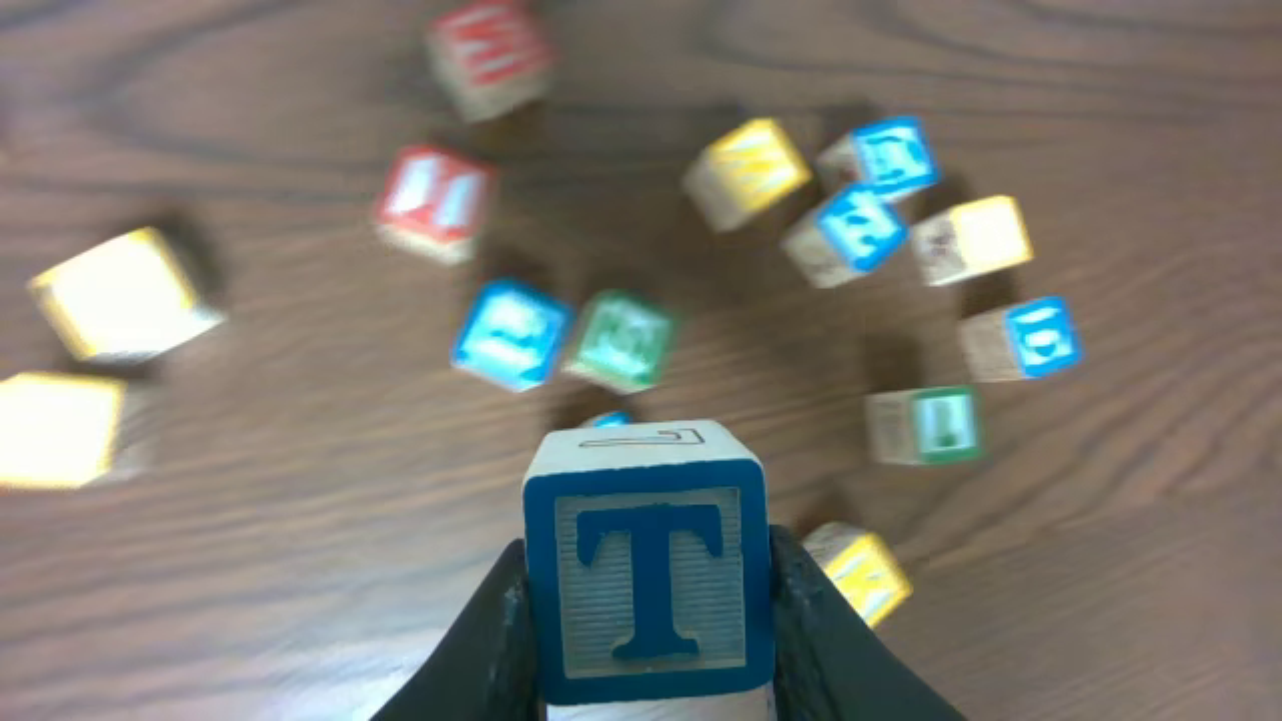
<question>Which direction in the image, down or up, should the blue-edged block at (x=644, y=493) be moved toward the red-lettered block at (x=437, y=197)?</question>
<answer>up</answer>
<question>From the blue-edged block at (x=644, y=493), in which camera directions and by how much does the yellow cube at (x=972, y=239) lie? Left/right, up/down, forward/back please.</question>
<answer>14.5 centimetres right, then 6.8 centimetres up, then 20.0 centimetres forward</answer>
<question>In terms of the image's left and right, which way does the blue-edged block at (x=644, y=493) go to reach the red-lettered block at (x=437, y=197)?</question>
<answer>left</answer>
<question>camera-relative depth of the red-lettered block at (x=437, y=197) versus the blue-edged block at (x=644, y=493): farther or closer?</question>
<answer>farther</answer>
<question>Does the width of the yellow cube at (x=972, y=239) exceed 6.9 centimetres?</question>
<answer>no</answer>
